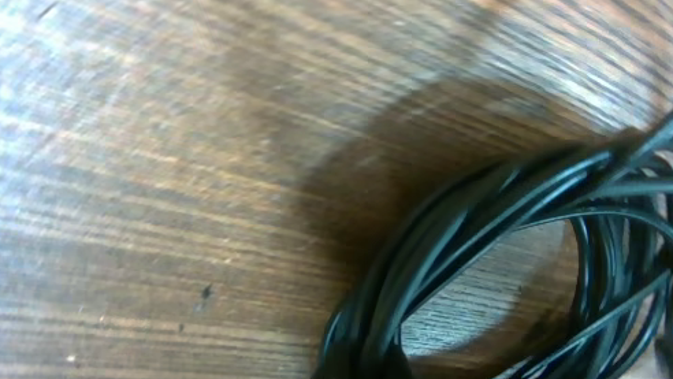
1. The surface at (x=452, y=70) is it farther from camera than the surface at (x=501, y=368)?
no
2. What's the depth to the surface at (x=29, y=215)?
Seen from the camera, the surface at (x=29, y=215) lies at a depth of 7.9 cm.
3. whats closer to the camera the surface at (x=23, y=104) or the surface at (x=270, y=314)
Of the two, the surface at (x=23, y=104) and the surface at (x=270, y=314), the one nearest the camera is the surface at (x=23, y=104).
4. Depth estimate for the surface at (x=360, y=241), please.
The distance between the lens and the surface at (x=360, y=241) is 9.9 cm.
5. Based on this photo, what's the distance between the surface at (x=270, y=314) and the surface at (x=360, y=241)?
The 3D distance between the surface at (x=270, y=314) and the surface at (x=360, y=241) comes to 2.6 cm.
6. How far away does the surface at (x=531, y=119) sit from the point where this was shot?
The surface at (x=531, y=119) sits 10.2 cm from the camera.
